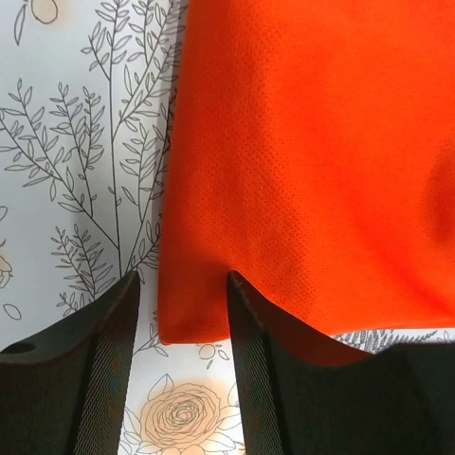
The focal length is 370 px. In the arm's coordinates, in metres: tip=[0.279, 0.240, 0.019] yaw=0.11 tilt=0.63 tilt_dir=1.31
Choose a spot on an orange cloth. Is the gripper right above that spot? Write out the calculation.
Orange cloth: at (329, 170)
Spot straight below the gripper: (181, 279)
Gap right in the picture ≈ 0.053 m
Gap up in the picture ≈ 0.043 m
Picture right, in the arm's axes = (cos(yaw), sin(yaw)) = (cos(0.11), sin(0.11)) = (0.994, 0.110)
Picture up, in the arm's axes = (-sin(yaw), cos(yaw)) = (-0.110, 0.994)
Move = gap right × picture right + gap up × picture up = 0.053 × (0.994, 0.110) + 0.043 × (-0.110, 0.994) = (0.048, 0.049) m
Goal = tip + move = (0.279, 0.240) + (0.048, 0.049) = (0.327, 0.289) m
Distance to move = √(0.048² + 0.049²) = 0.069 m
Lined up (within 0.02 m)? 0.069 ≥ 0.02, so no
